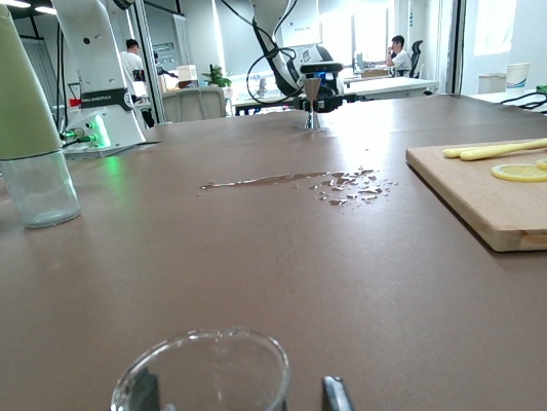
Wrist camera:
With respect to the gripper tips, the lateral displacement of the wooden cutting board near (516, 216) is 20 centimeters to the right.
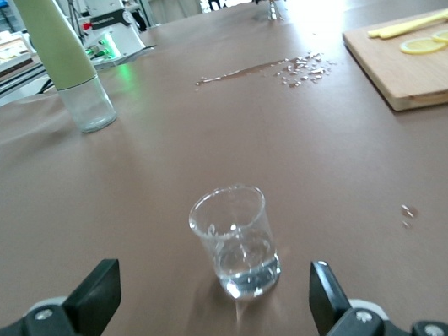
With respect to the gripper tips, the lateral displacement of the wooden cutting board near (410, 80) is 21 centimeters to the right.
